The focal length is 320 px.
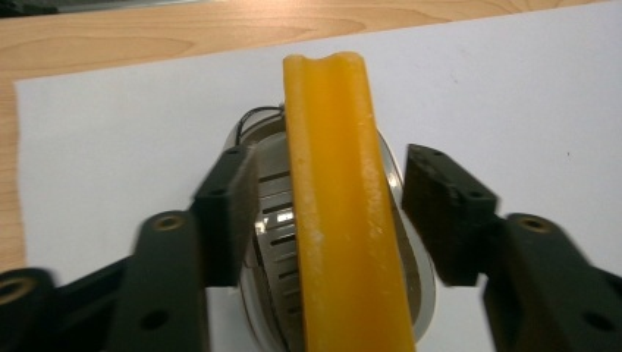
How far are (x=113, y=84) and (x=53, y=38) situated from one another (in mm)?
64

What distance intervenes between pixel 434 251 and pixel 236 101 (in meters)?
0.158

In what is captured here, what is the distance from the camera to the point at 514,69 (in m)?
0.256

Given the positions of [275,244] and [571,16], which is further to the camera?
[571,16]

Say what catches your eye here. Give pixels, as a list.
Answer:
- shiny slotted metal holder (272, 220)

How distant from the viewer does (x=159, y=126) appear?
7.50 inches

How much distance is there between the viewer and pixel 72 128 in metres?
0.182

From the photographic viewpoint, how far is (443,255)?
0.085 meters

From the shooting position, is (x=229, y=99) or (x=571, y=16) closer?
(x=229, y=99)

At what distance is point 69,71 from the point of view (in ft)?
0.678

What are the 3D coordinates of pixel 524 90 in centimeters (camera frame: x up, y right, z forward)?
(6.8, 17.1, 25.1)

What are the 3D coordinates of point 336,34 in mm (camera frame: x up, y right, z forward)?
(113, 22, 254)

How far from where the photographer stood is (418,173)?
0.096 metres

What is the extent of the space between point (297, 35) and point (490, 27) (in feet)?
0.543

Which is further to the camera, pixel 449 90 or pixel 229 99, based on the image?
pixel 449 90

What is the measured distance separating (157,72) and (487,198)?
20.0 cm

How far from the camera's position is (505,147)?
0.758 feet

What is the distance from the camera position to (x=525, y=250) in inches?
2.53
